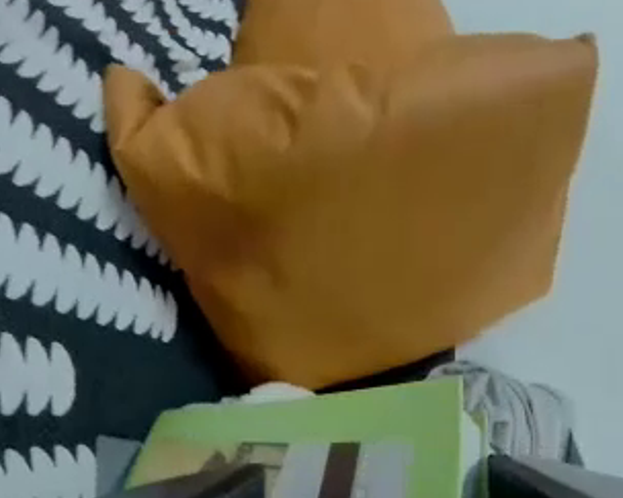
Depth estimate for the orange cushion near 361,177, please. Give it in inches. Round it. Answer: The camera is 8 inches from the orange cushion near 361,177.
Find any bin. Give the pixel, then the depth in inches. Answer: This photo doesn't show any bin.
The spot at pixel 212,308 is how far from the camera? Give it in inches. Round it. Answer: I'd estimate 9 inches.
